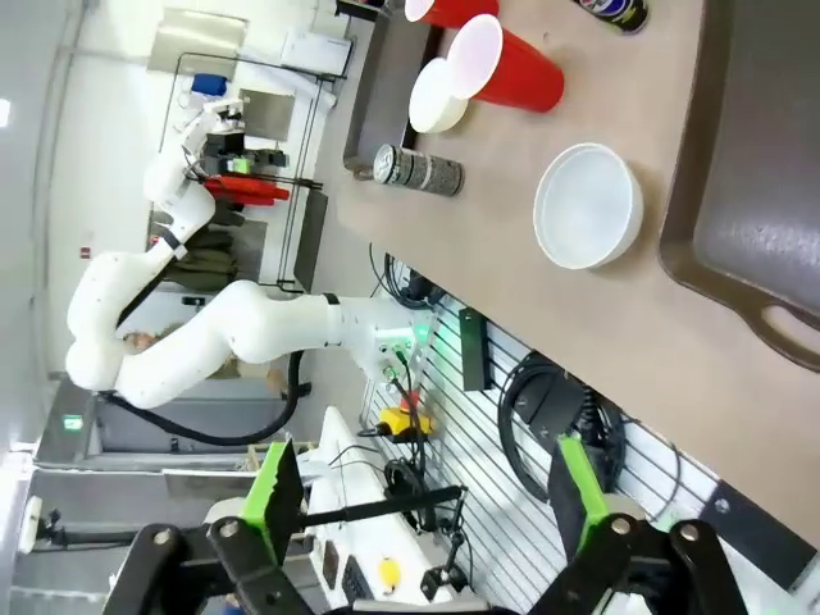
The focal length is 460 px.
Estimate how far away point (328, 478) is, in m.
1.19
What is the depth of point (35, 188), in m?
2.74
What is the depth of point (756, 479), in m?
0.27
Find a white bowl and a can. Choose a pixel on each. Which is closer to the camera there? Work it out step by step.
White bowl: pixel (587, 214), depth ≈ 42.9 cm
Can: pixel (402, 167), depth ≈ 58.2 cm
Depths: 42.9 < 58.2
Answer: white bowl
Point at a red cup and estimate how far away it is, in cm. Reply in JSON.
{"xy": [500, 69], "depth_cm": 39.9}
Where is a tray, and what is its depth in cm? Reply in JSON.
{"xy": [741, 224], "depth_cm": 28.8}
